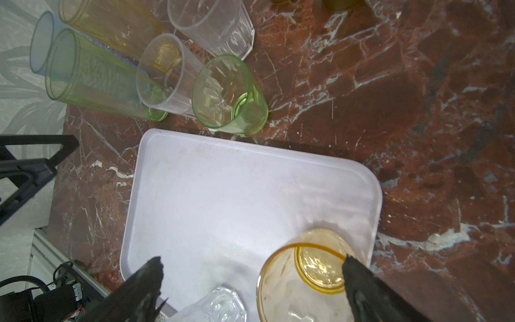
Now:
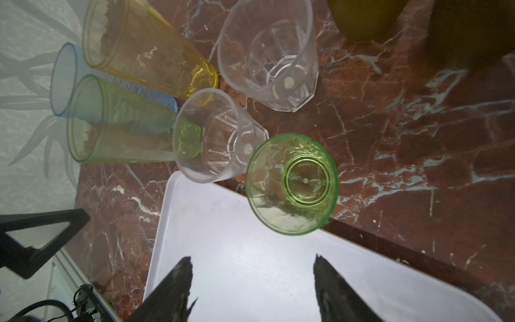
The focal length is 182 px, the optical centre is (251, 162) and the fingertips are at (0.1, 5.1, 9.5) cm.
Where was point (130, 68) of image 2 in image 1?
[97, 24]
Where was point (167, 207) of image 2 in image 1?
[141, 165]
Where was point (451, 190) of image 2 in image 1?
[343, 97]
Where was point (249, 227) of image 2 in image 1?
[209, 164]
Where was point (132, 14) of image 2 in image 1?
out of view
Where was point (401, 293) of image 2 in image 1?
[317, 179]
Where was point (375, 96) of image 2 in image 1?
[293, 40]
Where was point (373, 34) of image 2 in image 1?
out of view
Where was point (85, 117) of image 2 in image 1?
[60, 75]
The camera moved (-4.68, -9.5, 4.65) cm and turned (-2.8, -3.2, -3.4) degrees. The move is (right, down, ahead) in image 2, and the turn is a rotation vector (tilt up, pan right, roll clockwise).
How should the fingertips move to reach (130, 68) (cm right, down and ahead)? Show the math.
Match in image 1: (97, 24)
Lens distortion: small, but non-square pixels can throw off triangulation
Estimated depth ~ 18.1 cm
Right of the camera ~ -12.1 cm
Down from the camera ~ -8.8 cm
From the fingertips = (right, down, depth) - fingertips = (-12.1, -8.8, 18.1) - (0.1, 5.1, 9.5) = (-12.2, -13.9, 8.6) cm
If I closed now, would that point be between the fingertips? no
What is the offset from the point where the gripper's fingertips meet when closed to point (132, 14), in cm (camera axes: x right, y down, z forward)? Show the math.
Match in image 1: out of view, so can't triangulate
Estimated depth ~ 15.9 cm
Right of the camera ~ -10.4 cm
Down from the camera ~ -12.1 cm
From the fingertips = (right, down, depth) - fingertips = (-10.4, -12.1, 15.9) - (0.1, 5.1, 9.5) = (-10.5, -17.2, 6.4) cm
If I closed now, would that point be between the fingertips? no
